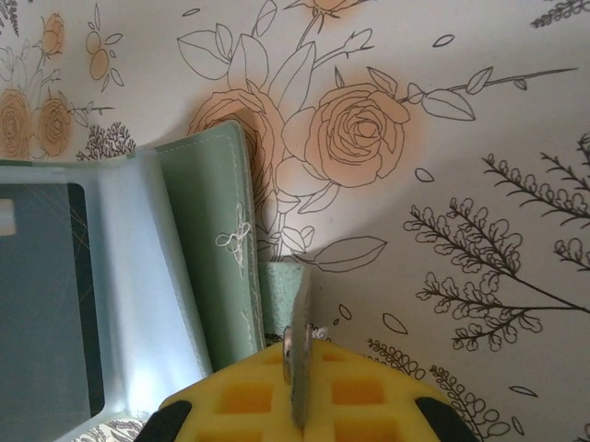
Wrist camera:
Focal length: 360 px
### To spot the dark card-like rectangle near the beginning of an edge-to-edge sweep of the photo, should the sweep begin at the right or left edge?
Left.

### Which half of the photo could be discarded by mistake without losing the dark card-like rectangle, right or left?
Right.

